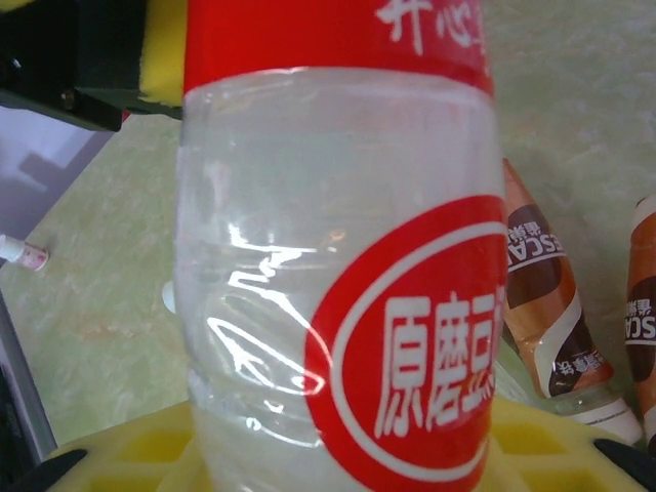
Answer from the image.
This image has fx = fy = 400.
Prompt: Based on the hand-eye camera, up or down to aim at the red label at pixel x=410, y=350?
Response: To aim directly at the red label at pixel x=410, y=350, the end effector must shift, in its own camera frame, up.

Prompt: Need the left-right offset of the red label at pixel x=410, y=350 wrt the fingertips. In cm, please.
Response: Measured left/right from the fingertips, the red label at pixel x=410, y=350 sits 0.8 cm to the right.

